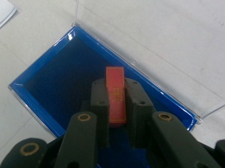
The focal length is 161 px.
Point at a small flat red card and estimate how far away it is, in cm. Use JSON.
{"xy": [115, 91], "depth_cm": 9.5}
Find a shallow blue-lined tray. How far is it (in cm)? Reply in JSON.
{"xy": [35, 94], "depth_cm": 13.4}
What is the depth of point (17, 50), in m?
0.168
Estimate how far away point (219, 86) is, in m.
0.143
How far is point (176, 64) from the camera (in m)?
0.152
